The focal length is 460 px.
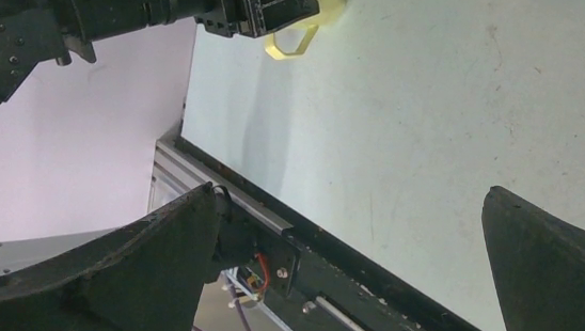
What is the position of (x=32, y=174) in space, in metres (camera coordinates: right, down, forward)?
(-0.399, 0.012, 0.772)

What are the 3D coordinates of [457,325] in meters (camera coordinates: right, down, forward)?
(0.164, 0.159, 0.447)

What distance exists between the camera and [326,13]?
0.498m

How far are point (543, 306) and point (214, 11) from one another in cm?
35.6

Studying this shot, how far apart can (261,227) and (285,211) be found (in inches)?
1.80

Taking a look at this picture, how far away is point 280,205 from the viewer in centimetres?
63.1

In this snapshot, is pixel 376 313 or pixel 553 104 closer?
pixel 553 104

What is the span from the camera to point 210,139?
2.461 ft

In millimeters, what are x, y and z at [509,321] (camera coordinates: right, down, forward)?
(58, 42, 118)

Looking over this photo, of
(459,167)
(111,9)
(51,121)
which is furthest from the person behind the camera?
(51,121)

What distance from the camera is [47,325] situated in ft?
0.235

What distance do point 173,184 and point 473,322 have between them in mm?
575

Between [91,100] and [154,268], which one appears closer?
[154,268]

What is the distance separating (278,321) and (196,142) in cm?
31.7

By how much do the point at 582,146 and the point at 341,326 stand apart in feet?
1.122

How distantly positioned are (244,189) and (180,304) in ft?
1.861

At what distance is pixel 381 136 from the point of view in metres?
0.490

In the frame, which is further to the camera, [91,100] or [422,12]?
[91,100]

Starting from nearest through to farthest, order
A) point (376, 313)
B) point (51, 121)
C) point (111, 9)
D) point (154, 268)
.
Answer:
point (154, 268), point (111, 9), point (376, 313), point (51, 121)

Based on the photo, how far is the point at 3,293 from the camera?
0.074 metres

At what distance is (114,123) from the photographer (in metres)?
0.821

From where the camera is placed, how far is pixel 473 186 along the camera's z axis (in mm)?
413

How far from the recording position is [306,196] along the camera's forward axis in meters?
0.587
